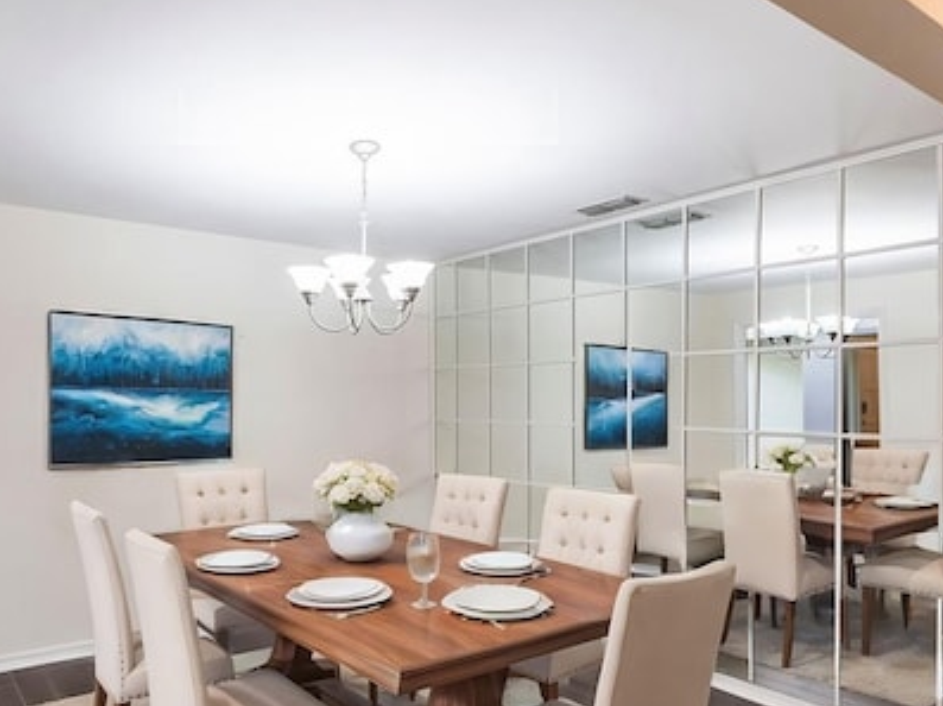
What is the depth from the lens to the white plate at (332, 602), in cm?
219.0
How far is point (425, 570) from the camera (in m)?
2.152
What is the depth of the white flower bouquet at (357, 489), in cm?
278.3
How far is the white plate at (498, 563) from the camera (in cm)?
261.5
